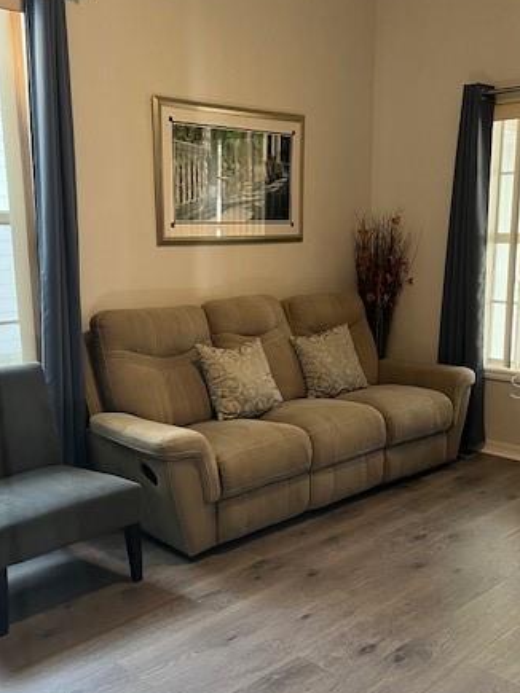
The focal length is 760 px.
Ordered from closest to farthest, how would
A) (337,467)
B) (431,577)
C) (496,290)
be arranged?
(431,577) → (337,467) → (496,290)

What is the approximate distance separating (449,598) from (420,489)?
1184 mm

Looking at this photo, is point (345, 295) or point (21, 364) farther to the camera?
point (345, 295)

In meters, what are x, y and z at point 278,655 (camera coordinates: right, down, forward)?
(0.06, 1.01, 2.42)

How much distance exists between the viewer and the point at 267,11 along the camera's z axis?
422cm

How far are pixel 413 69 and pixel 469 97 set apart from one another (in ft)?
1.90

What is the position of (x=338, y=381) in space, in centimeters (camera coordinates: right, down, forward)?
(43, 19, 414)

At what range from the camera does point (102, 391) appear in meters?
3.53

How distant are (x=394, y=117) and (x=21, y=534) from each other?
11.5 feet

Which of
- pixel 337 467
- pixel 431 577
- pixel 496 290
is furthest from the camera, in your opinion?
pixel 496 290

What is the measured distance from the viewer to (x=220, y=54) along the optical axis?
4024 mm

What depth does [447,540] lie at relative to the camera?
130 inches

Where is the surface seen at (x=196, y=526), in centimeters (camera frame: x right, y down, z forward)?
(-26, 74, 306)

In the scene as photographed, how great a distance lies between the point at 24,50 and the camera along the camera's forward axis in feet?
10.6

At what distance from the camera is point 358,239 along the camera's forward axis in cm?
493

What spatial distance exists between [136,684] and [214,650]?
0.29 meters

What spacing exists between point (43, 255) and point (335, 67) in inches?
92.3

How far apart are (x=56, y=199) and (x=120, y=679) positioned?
194cm

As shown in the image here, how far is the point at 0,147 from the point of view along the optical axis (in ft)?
10.8

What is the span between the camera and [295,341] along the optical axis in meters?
4.18

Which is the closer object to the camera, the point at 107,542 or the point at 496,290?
the point at 107,542

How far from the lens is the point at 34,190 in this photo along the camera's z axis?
10.8 feet
